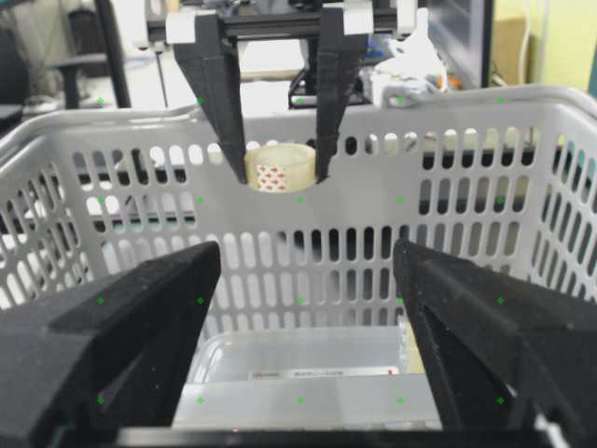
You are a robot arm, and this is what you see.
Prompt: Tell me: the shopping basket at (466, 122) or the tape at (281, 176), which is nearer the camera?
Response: tape

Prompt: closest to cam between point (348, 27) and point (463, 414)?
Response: point (463, 414)

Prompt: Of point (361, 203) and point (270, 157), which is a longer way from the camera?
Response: point (361, 203)

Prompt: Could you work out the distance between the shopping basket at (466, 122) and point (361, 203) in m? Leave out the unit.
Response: 0.081

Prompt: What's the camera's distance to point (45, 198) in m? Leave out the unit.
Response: 0.372

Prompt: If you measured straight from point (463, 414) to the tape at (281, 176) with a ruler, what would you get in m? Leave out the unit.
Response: 0.170

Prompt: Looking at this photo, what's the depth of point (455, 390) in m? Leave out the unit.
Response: 0.119

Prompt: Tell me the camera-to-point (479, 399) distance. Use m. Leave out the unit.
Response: 0.117

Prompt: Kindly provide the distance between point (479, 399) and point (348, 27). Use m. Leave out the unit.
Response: 0.183

